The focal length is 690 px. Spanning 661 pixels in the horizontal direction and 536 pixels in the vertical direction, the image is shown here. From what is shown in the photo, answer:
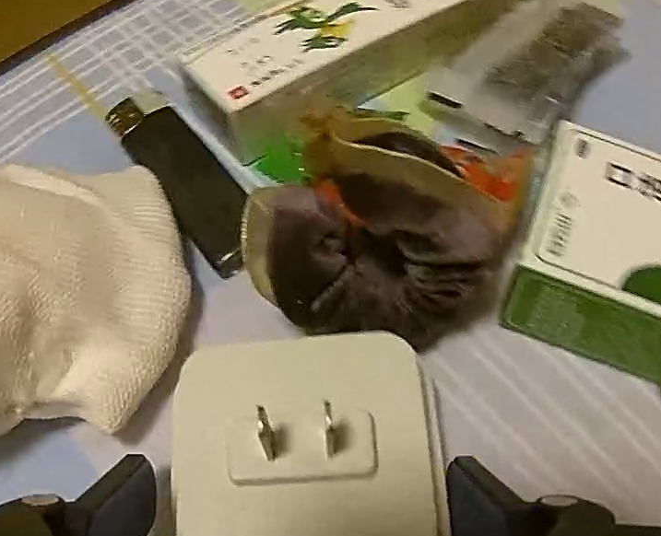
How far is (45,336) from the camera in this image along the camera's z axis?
15.7 cm

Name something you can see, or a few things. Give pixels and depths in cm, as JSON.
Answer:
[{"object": "white plug", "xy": [303, 455], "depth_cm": 13.7}]

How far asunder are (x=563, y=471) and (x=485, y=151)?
0.327 ft

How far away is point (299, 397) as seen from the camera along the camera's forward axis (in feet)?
0.48

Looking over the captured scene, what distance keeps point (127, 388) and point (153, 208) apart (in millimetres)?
56

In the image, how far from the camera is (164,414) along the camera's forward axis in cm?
18.1

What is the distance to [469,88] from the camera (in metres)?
0.22

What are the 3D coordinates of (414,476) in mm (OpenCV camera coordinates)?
(17, 42, 136)

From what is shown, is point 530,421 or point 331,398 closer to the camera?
point 331,398

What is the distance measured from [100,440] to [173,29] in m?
0.17

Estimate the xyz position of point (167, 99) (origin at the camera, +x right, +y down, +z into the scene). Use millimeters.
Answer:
(-60, -63, 247)

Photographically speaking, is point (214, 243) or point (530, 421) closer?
point (530, 421)

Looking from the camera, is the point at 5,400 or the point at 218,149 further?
the point at 218,149

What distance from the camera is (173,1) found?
0.28m

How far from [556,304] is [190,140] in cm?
12.7

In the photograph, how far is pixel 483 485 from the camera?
0.12m

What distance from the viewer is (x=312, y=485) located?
0.13m

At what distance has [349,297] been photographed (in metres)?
0.17
